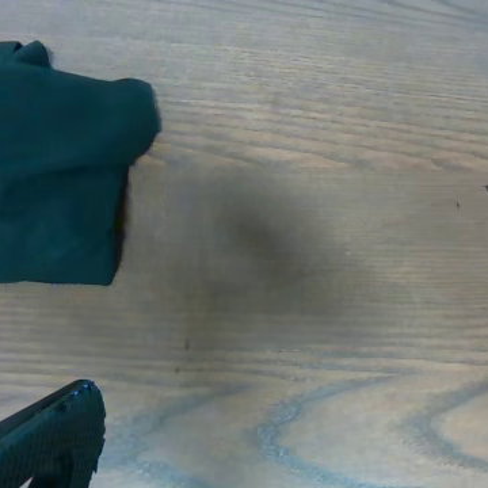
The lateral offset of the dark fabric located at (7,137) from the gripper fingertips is 20.7cm left.
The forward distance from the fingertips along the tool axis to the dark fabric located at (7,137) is 23.5cm.
